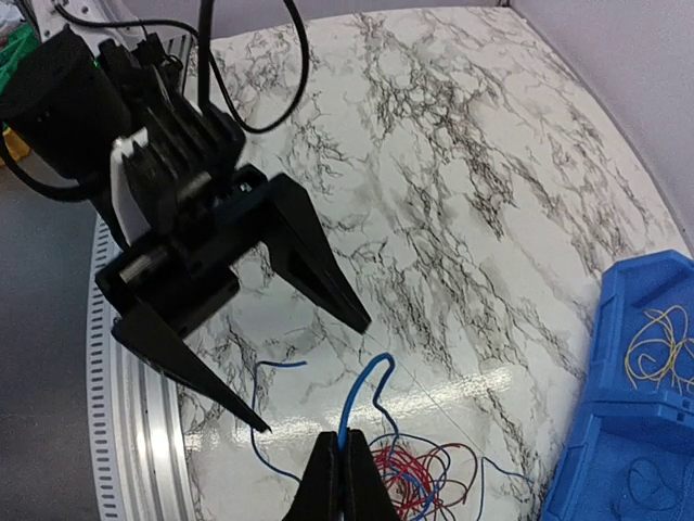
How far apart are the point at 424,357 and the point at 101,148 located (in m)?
0.324

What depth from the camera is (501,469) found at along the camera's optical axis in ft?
0.983

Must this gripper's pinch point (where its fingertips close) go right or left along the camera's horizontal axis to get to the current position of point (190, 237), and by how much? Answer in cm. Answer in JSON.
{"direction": "left", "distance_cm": 6.8}

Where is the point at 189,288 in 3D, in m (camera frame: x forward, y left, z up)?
(0.191, 0.080, -0.016)

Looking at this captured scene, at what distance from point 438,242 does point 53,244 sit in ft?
1.769

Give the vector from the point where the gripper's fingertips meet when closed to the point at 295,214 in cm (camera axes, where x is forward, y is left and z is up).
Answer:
(8.7, 2.2, 7.3)

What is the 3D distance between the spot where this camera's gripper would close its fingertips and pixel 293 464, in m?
0.269

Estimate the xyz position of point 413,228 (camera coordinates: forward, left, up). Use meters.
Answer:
(0.419, -0.086, 0.033)

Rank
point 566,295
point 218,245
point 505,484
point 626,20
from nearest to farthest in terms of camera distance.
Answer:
point 218,245 < point 505,484 < point 566,295 < point 626,20

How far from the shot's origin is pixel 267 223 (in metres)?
0.195

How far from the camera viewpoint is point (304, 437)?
328mm

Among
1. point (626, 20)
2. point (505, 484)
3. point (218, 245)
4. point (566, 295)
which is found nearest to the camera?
point (218, 245)

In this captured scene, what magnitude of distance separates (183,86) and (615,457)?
2.645 feet

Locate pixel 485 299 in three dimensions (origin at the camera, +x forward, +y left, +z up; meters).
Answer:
(0.378, -0.157, -0.044)

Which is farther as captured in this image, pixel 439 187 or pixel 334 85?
pixel 334 85

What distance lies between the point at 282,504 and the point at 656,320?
0.451 m

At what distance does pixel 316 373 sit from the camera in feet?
1.164

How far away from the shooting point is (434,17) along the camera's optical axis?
632 millimetres

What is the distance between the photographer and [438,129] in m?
0.486

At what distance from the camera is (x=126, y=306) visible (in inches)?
6.01

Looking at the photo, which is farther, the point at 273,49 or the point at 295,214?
the point at 273,49

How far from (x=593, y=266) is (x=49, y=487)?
2.365ft

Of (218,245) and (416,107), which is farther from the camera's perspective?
(416,107)

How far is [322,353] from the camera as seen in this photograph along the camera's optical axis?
36.3 centimetres

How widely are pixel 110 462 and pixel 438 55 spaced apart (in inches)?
29.79

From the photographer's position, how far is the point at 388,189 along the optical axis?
0.445m

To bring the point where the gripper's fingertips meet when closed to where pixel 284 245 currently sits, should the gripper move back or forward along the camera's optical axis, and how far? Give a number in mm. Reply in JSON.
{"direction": "forward", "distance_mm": 101}
